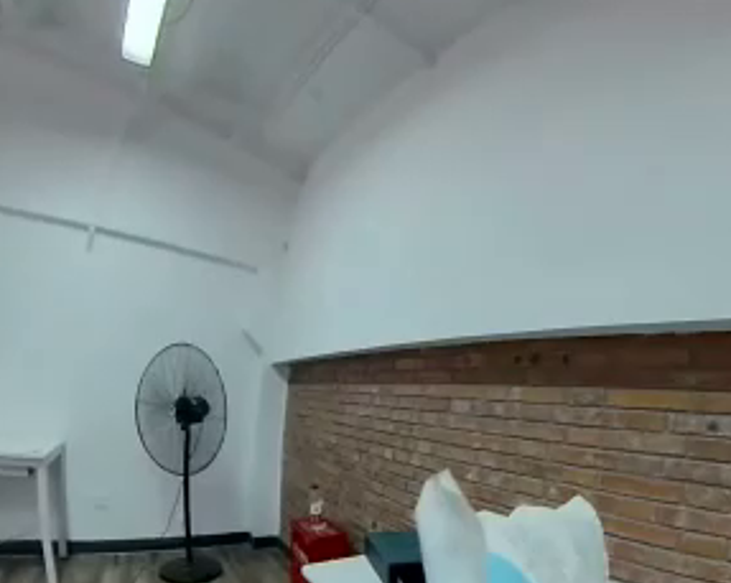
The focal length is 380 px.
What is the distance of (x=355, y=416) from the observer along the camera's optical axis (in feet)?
6.738

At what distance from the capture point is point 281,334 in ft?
9.924

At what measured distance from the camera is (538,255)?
106.6 cm

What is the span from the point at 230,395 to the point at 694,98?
3.219 meters

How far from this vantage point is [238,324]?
3226 millimetres

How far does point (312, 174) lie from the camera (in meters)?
3.558

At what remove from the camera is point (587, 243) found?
36.45 inches

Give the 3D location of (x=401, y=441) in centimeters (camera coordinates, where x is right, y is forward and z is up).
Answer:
(12.5, 163.1, -64.1)

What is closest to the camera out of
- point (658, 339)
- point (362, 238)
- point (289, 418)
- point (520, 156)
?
point (658, 339)

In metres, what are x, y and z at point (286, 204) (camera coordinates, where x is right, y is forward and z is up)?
(-0.664, 3.574, 0.720)

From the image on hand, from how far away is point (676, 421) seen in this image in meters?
0.661

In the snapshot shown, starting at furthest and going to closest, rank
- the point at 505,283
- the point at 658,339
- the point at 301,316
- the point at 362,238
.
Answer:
the point at 301,316 → the point at 362,238 → the point at 505,283 → the point at 658,339

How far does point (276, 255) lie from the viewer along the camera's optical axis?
3459 mm

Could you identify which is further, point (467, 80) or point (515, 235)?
point (467, 80)

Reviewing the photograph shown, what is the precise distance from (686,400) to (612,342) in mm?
274

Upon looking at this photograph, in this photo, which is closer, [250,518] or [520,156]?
[520,156]

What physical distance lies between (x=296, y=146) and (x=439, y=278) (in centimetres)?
247.2

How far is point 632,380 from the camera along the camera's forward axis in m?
0.803

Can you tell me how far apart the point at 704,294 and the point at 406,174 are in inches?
61.38

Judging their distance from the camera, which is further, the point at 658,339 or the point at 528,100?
the point at 528,100

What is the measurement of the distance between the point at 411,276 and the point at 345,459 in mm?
1089

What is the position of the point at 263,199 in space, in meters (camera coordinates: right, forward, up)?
(-0.833, 3.483, 0.746)

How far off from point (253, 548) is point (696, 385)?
3248 mm
